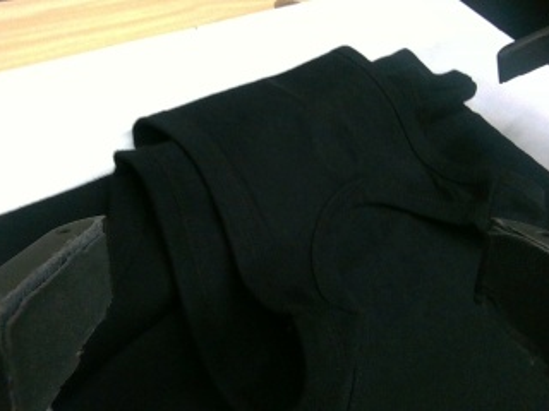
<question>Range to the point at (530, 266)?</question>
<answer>3.0 inches</answer>
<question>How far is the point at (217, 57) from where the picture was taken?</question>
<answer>10.8 inches</answer>
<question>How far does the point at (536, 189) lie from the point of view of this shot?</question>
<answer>10.1 inches</answer>
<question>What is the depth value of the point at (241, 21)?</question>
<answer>12.3 inches</answer>
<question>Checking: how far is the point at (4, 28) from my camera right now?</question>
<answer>9.9 inches</answer>
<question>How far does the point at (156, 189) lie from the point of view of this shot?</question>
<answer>6.4 inches</answer>
